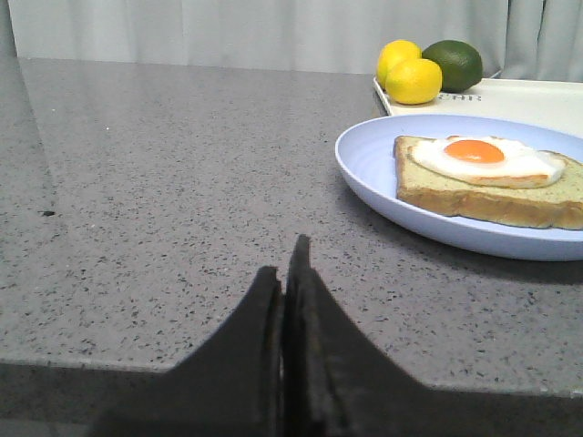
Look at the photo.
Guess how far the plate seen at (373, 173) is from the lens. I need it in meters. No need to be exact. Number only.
0.36
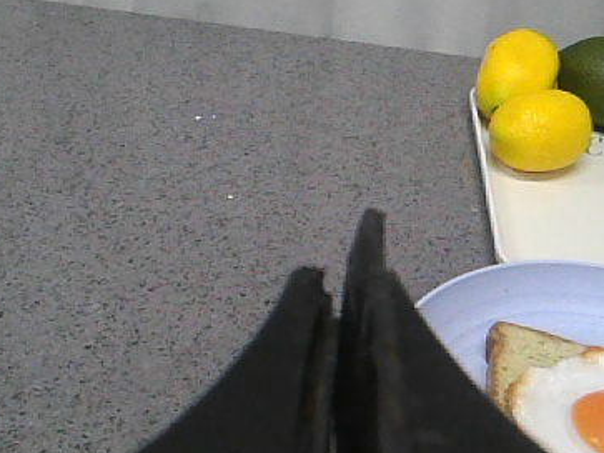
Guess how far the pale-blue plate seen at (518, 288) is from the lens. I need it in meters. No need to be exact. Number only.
0.42
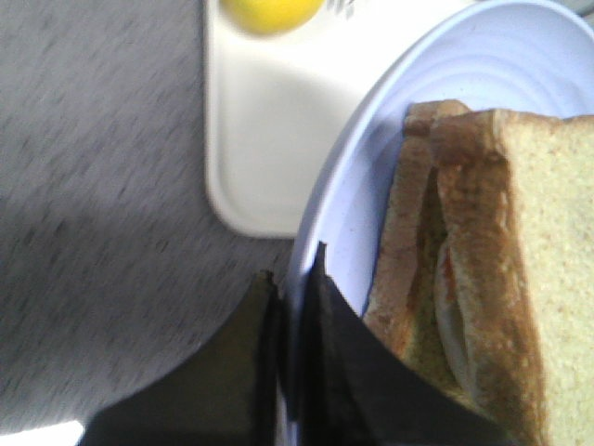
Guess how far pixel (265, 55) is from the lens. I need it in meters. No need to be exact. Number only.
0.32
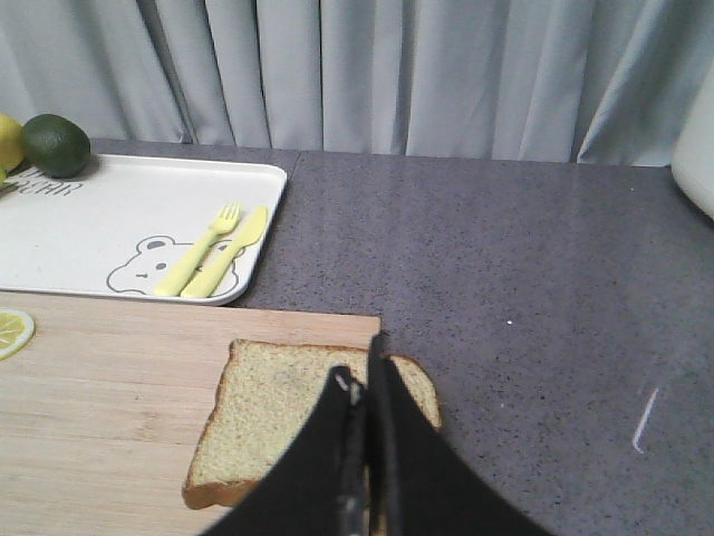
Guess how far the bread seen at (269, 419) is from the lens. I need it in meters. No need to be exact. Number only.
0.34
